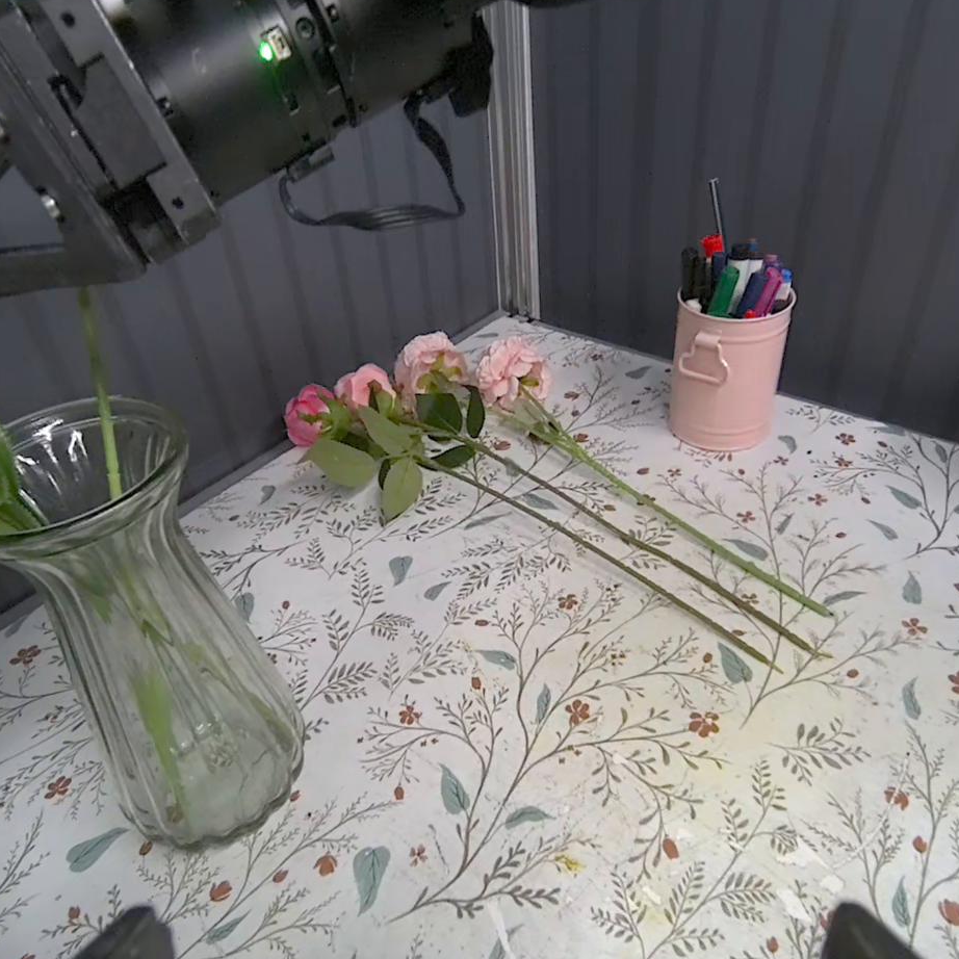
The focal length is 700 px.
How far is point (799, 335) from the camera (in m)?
0.71
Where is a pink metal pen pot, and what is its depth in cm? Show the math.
Position in the image: (721, 376)
Endpoints: (722, 450), (734, 319)
Size in pixels = sqrt((734 - 722)^2 + (450 - 319)^2) = 132 px
True size ≈ 10.8 cm
Depth = focal length * true size / size in pixels = 700 * 10.8 / 132 = 57.3 cm
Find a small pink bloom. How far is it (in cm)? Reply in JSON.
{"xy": [305, 415], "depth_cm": 63.8}
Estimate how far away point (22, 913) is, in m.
0.37
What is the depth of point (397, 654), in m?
0.48
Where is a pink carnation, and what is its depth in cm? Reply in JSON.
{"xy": [430, 354], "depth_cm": 66.4}
